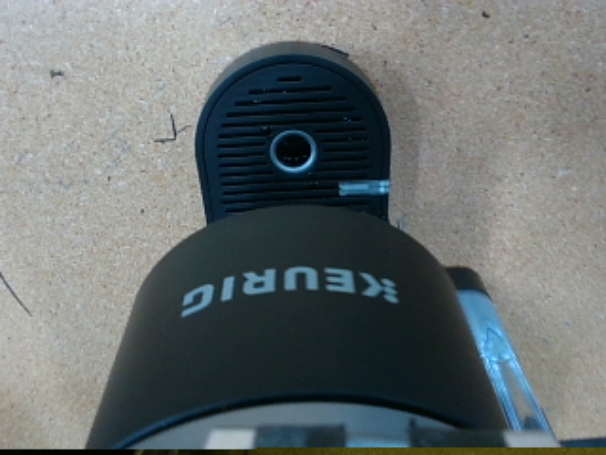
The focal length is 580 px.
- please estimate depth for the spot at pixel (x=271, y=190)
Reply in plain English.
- About 36.6 cm.
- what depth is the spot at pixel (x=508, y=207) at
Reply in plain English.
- About 41.5 cm from the camera.
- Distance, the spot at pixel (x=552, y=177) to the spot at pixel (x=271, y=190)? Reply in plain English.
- Around 19.5 cm.
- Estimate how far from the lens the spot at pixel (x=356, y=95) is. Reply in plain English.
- Maybe 33.5 cm.
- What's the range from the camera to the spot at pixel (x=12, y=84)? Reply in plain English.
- Looks like 35.3 cm.
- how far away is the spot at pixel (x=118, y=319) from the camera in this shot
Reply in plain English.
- Depth: 45.6 cm.
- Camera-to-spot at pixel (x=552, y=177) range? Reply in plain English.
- That's 40.3 cm.
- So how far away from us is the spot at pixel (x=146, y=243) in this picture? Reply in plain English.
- About 41.9 cm.
